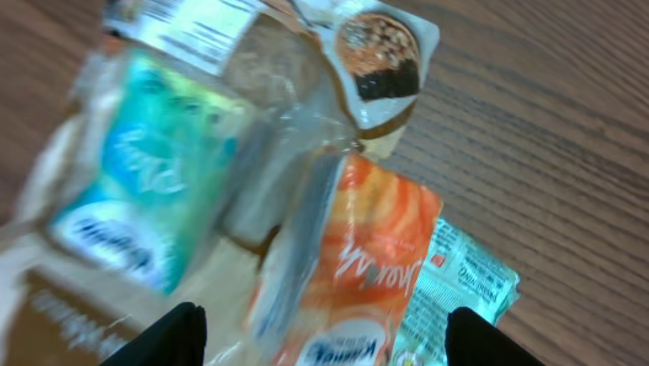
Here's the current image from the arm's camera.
[request] Which is at a greater distance from the camera, point [271, 166] or point [324, 229]?
[reply] point [271, 166]
[request] What's the camera depth reading for point [553, 54]? No need to be exact.
[reply] 207 mm
[request] how far is point [271, 166] from point [607, 234] in real life
No need to be exact.
[reply] 181 mm
[request] Compute the depth of point [623, 58] in camera coordinates. No need to be exact.
[reply] 210 mm
[request] Could you check which is nearer to the camera, point [607, 234] or point [133, 116]?
[reply] point [133, 116]
[request] Quick one: depth of point [334, 259]? No need to be exact.
[reply] 132 mm
